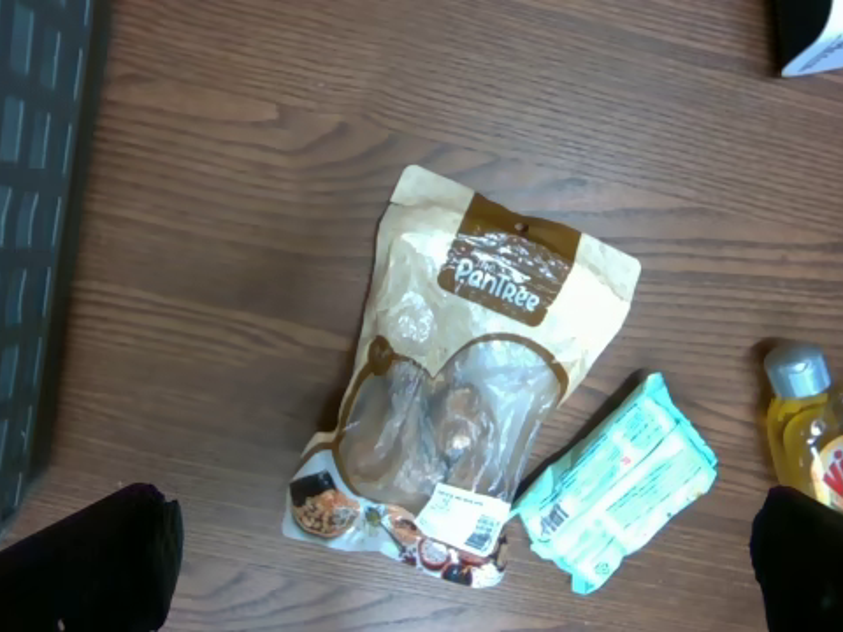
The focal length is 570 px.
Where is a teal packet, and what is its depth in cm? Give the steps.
Location: (606, 497)
Opposite edges: (543, 556), (689, 424)
Size in the image = √((689 - 543)² + (556 - 424)²) = 197 px
Real size ≈ 12.0 cm
Depth = focal length × real size / size in the image = 570 × 12.0 / 197 = 34.7 cm
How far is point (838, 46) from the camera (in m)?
0.312
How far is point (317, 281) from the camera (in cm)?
34.3
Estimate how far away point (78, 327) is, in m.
0.335
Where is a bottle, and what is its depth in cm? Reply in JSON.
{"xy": [828, 464], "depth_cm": 33.6}
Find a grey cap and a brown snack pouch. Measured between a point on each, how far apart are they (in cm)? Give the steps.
Grey cap: pixel (798, 371), depth ≈ 34.3 cm
Brown snack pouch: pixel (501, 290), depth ≈ 33.3 cm
Difference across the image ≈ 18.7 cm
Depth difference = 34.3 - 33.3 = 1.0 cm
Distance = √(difference across the image² + depth difference²) = √(18.7² + 1.0²) = 18.7 cm
